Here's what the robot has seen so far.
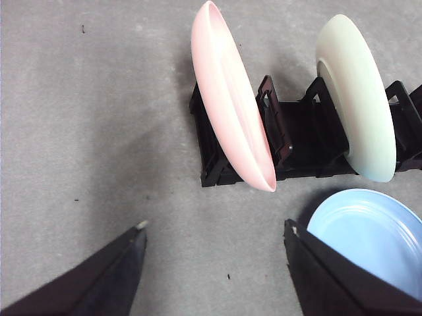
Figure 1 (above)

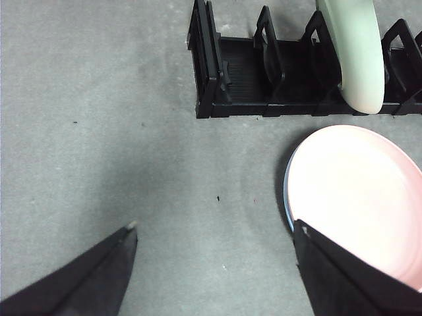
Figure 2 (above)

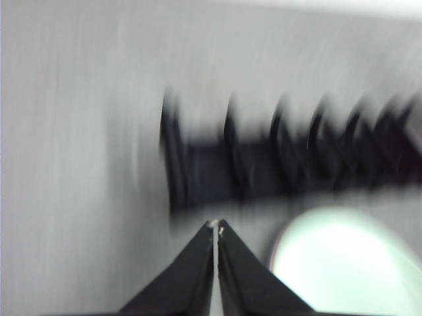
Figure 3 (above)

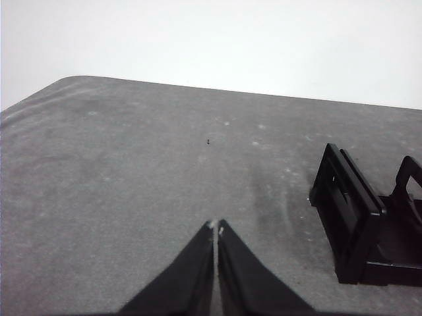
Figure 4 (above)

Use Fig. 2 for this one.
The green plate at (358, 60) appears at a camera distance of 0.281 meters.
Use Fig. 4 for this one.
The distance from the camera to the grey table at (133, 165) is 0.399 meters.
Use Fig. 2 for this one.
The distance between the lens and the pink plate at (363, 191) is 0.375 meters.
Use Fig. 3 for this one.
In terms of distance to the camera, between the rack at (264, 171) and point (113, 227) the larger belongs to the rack at (264, 171).
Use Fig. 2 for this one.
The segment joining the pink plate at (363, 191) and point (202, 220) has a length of 0.207 meters.
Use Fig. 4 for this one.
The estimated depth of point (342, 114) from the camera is 0.646 meters.
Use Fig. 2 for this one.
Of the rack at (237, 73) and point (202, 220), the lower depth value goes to point (202, 220).
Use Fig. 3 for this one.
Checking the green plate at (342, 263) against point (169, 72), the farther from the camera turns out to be point (169, 72).
